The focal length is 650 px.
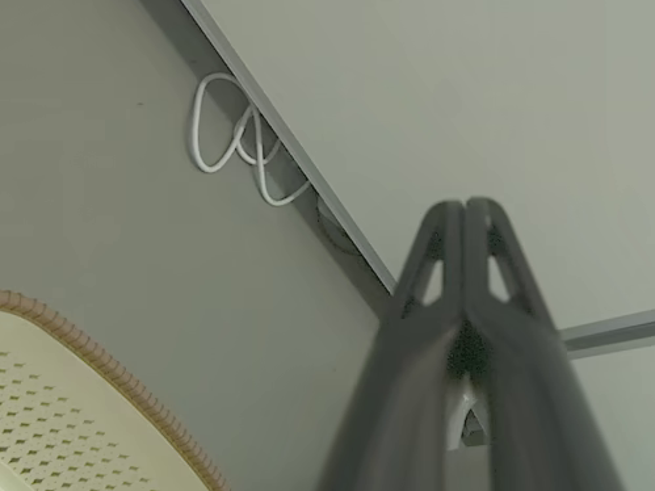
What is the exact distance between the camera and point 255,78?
794 millimetres

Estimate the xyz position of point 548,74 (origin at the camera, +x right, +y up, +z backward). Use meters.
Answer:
(0.242, 0.190, -0.669)

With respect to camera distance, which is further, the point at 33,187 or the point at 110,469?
the point at 33,187

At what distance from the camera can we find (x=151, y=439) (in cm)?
49.6

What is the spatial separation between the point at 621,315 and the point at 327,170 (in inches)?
18.29

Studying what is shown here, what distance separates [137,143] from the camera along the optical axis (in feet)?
2.434

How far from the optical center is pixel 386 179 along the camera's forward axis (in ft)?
2.742

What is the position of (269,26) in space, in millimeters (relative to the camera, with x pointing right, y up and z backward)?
(-64, 249, -741)

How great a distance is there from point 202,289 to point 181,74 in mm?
265

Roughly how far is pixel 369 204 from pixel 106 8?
0.380 m

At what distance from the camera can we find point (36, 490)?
549 mm

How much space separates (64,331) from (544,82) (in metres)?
0.513

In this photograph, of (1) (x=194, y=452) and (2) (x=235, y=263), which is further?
(2) (x=235, y=263)

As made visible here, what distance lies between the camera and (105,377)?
1.538 ft

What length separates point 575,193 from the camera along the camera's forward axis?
0.760 m

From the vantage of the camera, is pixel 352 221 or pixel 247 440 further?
pixel 352 221

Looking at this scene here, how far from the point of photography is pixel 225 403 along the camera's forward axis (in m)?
0.755

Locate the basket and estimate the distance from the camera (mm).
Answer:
(36, 403), 496 mm
